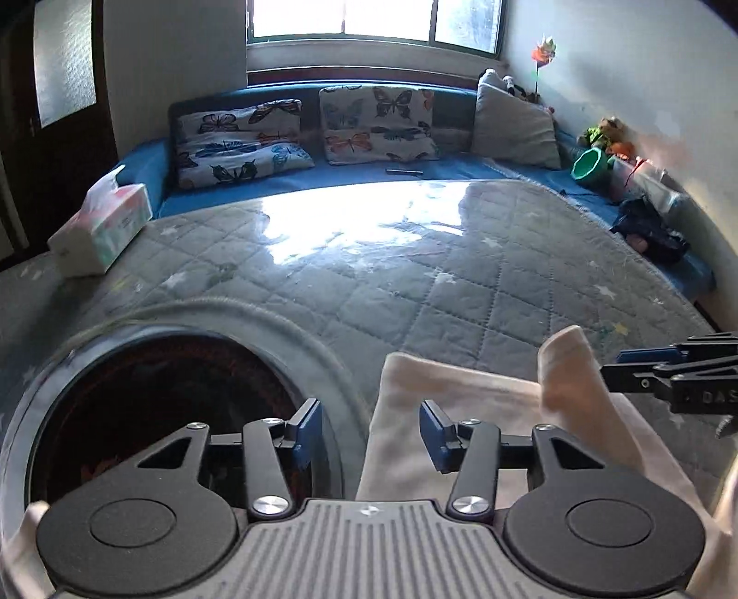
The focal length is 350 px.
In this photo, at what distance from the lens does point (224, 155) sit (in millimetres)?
1289

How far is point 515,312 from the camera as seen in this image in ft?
0.926

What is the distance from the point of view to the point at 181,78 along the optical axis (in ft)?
4.040

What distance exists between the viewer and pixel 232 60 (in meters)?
1.284

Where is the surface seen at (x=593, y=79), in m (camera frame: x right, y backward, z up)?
(1.509, -1.496, 1.665)

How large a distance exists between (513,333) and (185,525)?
0.264 m

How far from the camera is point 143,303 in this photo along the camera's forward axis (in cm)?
26.6

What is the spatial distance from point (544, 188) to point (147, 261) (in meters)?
0.632

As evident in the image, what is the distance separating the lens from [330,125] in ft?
4.922

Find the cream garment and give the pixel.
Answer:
[466, 415]

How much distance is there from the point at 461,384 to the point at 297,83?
1.903 m

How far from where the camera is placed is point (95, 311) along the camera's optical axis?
0.832 feet

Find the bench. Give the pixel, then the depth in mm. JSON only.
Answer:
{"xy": [354, 173], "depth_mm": 1386}

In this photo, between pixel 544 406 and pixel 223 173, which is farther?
pixel 223 173

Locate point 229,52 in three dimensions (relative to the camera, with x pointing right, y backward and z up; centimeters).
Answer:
(-74.6, -124.6, 141.9)

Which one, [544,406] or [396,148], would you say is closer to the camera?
[544,406]

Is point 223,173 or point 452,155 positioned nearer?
point 223,173

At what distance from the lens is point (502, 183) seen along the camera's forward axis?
52.1 cm

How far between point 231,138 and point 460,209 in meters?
1.387
